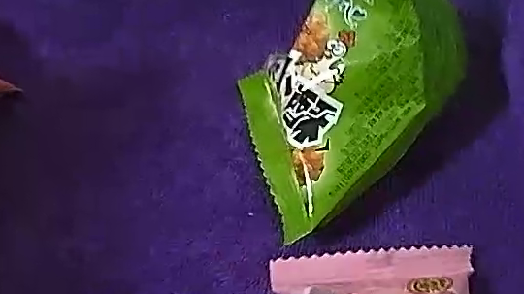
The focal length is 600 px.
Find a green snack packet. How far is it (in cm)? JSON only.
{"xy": [376, 59], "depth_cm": 15.3}
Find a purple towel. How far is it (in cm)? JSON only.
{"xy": [112, 186], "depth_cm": 19.1}
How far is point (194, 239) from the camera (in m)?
0.177
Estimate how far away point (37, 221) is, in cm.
18.7
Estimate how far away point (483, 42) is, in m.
0.186
